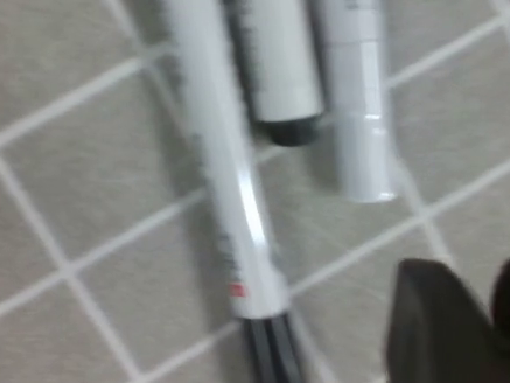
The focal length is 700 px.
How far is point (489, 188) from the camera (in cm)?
20.1
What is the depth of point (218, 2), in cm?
17.4
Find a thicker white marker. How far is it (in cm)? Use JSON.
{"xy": [265, 5], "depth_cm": 17.0}
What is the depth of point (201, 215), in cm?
19.2
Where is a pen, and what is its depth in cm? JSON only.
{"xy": [215, 145], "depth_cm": 17.7}
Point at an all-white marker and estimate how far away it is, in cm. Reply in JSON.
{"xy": [349, 40], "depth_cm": 17.6}
